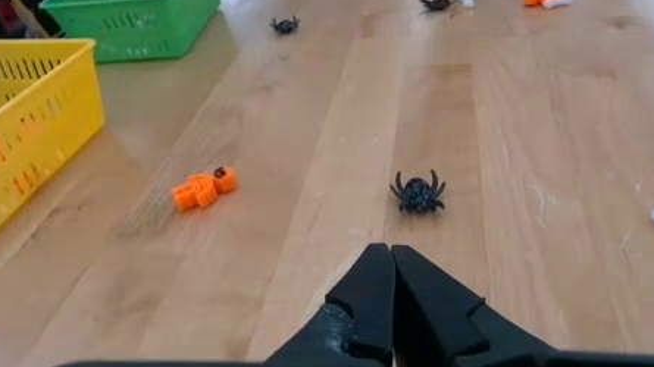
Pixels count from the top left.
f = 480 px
Measured from the camera, the closer of the spot at (403, 65) and the spot at (642, 115) is the spot at (642, 115).
From the camera's viewpoint, the closer of the spot at (212, 282) and the spot at (80, 112) is the spot at (212, 282).
Between the spot at (403, 65) and the spot at (212, 282), the distance is 0.217m.
In camera coordinates, the spot at (497, 240) has a depth of 0.210m.
The distance between the lens and the spot at (496, 143) is 0.265m.
